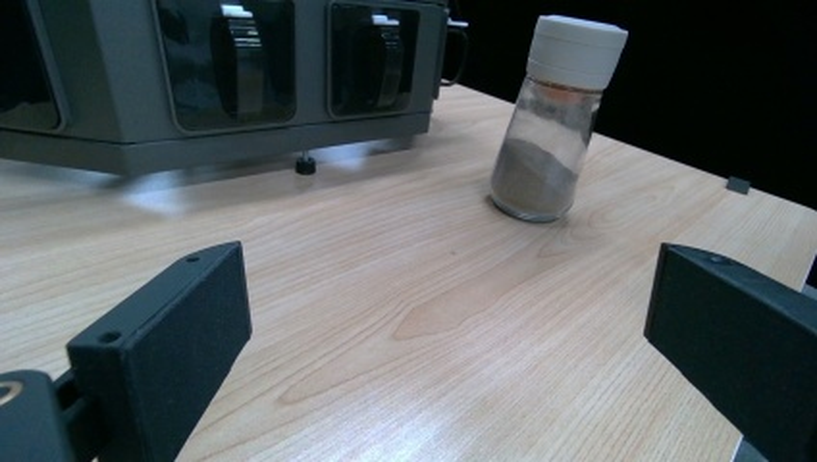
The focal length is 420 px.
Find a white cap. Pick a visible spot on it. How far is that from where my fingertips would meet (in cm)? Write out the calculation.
Where the fingertips would meet: pixel (446, 255), depth ≈ 11.2 cm
White cap: pixel (577, 45), depth ≈ 26.3 cm
Forward = object depth - fingertip depth = 26.3 - 11.2 = 15.1 cm
Right of the fingertips ≈ 9.8 cm
Down from the fingertips ≈ -12.4 cm
Distance = sqrt(forward^2 + right^2 + down^2) = sqrt(15.1^2 + 9.8^2 + (-12.4)^2) = 21.9 cm
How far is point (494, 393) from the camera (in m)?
0.183
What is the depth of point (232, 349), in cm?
8.9
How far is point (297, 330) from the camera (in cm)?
19.7
